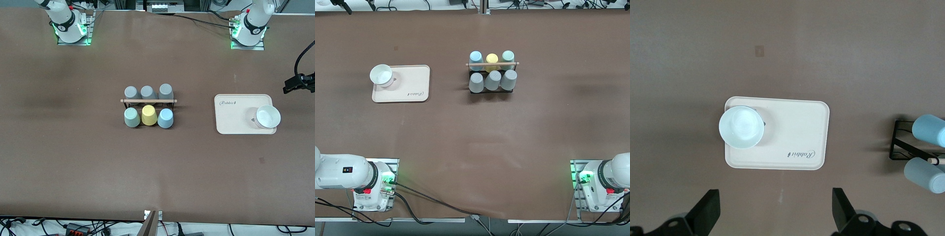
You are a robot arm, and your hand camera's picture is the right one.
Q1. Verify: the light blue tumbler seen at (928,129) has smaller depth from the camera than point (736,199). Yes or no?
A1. Yes

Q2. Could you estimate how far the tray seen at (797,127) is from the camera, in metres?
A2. The camera is 0.582 m from the tray seen at (797,127).

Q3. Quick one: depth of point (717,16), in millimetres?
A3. The depth is 506 mm.

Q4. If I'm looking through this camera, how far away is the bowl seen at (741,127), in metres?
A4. Roughly 0.554 m from the viewpoint.

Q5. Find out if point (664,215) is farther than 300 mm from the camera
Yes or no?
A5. Yes

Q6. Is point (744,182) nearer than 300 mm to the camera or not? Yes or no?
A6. No

